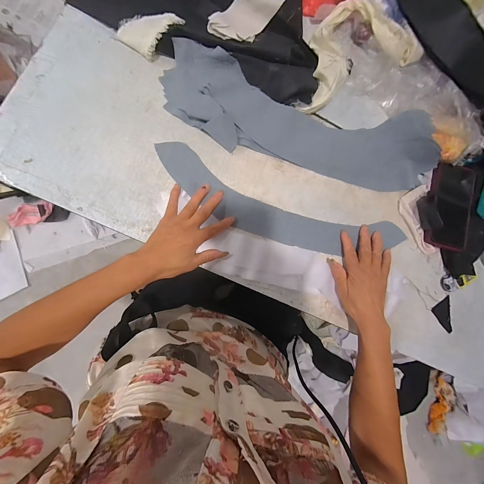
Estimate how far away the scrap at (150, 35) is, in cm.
36.5
